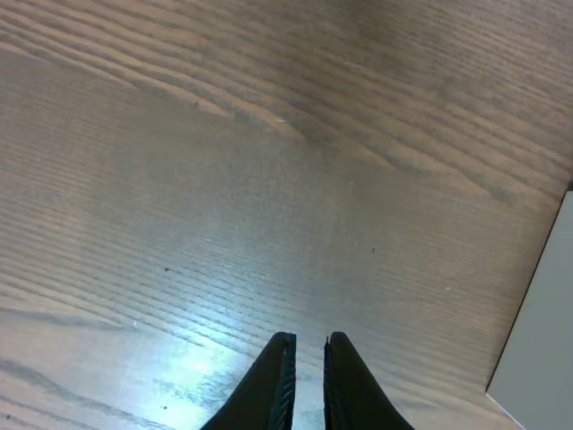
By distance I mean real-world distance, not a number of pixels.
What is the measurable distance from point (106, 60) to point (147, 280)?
0.172 meters

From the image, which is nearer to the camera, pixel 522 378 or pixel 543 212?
pixel 522 378

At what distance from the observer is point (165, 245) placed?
0.308 metres

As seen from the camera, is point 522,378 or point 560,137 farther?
point 560,137

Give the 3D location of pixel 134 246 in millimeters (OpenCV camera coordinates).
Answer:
(-119, 25, 308)

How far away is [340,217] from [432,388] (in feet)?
0.541

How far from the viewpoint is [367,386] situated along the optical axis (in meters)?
0.066

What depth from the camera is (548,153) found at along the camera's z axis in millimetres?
315

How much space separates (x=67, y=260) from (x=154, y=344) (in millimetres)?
94

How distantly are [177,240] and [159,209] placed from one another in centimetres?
2.8

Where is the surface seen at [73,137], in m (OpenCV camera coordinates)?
(-0.163, -0.059, 0.303)

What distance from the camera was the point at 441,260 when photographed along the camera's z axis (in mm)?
316

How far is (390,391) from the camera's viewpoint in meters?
0.319

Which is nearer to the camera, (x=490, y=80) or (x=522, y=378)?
(x=522, y=378)

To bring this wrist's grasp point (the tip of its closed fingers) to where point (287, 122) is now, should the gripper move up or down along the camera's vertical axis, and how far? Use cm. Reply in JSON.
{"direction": "up", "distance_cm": 10.7}

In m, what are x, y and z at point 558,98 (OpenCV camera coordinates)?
(0.228, -0.098, 0.313)

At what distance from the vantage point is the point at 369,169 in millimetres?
311

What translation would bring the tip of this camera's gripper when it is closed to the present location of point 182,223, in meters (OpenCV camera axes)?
(-0.085, -0.027, 0.213)

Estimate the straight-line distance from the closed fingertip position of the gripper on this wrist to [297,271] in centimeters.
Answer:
21.8

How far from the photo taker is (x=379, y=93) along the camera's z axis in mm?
309

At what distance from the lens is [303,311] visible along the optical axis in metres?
0.314

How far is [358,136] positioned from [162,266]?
0.187 metres

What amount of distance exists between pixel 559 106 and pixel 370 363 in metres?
0.267

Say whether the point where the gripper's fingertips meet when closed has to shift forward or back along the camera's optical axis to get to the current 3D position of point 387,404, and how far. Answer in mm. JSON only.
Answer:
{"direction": "back", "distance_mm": 35}

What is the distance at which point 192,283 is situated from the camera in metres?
0.310
